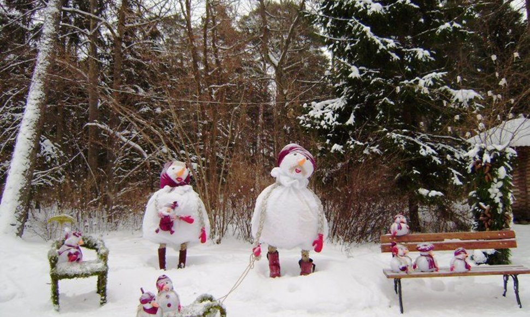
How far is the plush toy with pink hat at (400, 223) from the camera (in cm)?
459.8
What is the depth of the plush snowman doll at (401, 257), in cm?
400.0
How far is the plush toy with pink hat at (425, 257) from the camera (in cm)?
400.4
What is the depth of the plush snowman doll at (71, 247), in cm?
399.0
